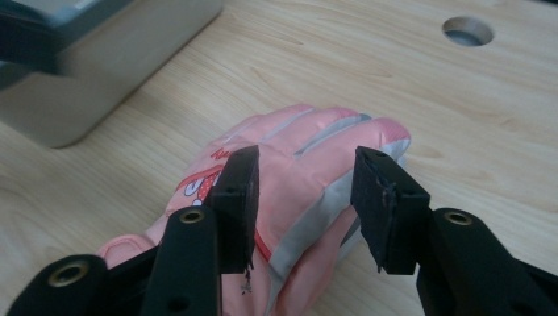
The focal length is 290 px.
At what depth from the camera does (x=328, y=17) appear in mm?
324

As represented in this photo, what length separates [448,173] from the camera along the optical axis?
218mm

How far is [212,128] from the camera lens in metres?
0.254

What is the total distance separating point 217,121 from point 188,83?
0.060m

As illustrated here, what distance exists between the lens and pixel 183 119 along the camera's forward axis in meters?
0.261

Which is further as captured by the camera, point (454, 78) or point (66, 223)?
point (454, 78)

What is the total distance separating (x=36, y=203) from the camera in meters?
0.226

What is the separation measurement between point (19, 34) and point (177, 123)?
15.2 cm

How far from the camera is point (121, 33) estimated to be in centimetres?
23.9

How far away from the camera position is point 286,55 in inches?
11.65

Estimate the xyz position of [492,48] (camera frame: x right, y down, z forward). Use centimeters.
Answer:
(21.5, -11.1, 28.3)

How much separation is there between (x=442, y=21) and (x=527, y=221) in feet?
0.733

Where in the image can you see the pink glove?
[303, 163]

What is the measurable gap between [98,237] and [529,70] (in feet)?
1.305

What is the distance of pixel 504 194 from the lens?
20.7 centimetres

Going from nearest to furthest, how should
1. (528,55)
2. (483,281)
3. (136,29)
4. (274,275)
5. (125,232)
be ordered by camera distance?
(483,281)
(274,275)
(125,232)
(136,29)
(528,55)

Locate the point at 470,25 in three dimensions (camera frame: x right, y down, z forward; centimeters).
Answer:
(20.7, -14.3, 30.4)

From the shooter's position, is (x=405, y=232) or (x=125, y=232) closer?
(x=405, y=232)
